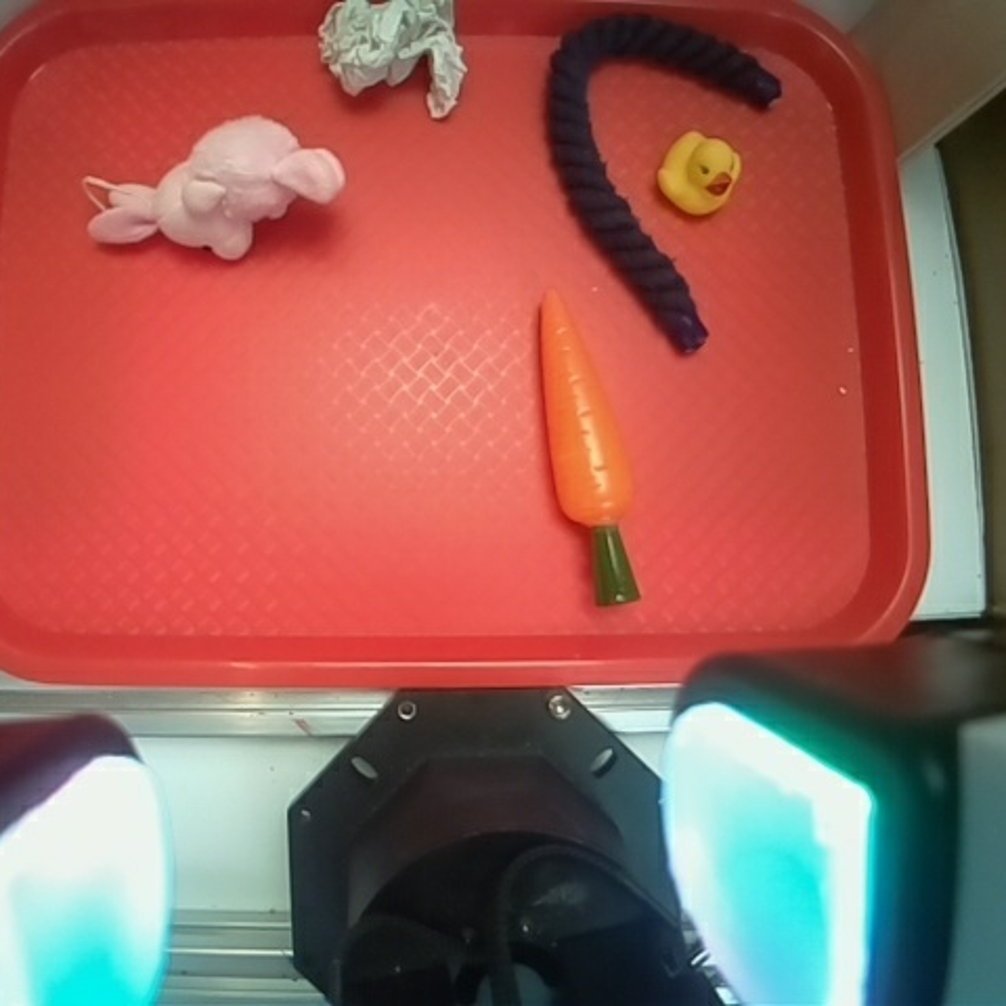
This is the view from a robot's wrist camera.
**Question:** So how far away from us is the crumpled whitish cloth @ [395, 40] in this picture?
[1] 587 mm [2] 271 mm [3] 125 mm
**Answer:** [2] 271 mm

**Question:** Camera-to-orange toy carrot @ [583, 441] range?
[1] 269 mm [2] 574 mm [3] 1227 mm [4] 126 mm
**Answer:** [1] 269 mm

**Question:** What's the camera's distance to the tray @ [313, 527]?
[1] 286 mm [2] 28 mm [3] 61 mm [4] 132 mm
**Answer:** [1] 286 mm

